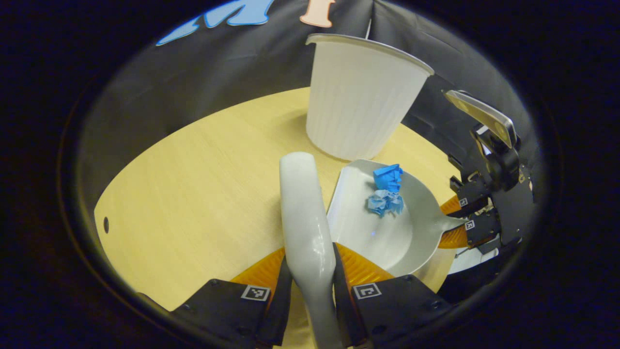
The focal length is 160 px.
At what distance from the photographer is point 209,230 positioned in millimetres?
180

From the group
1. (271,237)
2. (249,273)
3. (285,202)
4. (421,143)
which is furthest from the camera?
(421,143)

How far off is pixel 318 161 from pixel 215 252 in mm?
253

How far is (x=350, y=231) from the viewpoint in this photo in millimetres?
219

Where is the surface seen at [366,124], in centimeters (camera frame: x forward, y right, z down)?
(22.4, 9.2, -9.7)

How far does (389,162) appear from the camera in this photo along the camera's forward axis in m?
0.318

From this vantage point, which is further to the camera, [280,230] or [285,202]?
[280,230]

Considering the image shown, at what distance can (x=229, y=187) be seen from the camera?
0.757 feet

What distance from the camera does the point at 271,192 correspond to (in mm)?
240

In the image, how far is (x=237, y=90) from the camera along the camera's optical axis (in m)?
0.380

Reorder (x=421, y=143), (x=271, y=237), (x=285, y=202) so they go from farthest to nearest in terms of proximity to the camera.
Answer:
(x=421, y=143)
(x=271, y=237)
(x=285, y=202)

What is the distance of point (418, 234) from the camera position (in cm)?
20.5

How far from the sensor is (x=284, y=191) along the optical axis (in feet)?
0.435

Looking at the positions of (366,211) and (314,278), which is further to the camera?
(366,211)

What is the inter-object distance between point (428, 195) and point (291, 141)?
11.79 inches

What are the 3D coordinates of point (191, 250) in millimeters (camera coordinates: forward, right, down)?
(152, -172, 120)

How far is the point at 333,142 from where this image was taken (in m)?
0.280

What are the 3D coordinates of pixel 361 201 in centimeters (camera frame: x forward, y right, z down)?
(25.3, 8.8, 4.7)

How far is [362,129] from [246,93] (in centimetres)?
41.0

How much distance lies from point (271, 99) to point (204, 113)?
22.9 cm

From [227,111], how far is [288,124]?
0.204m

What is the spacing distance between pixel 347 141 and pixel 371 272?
0.774ft
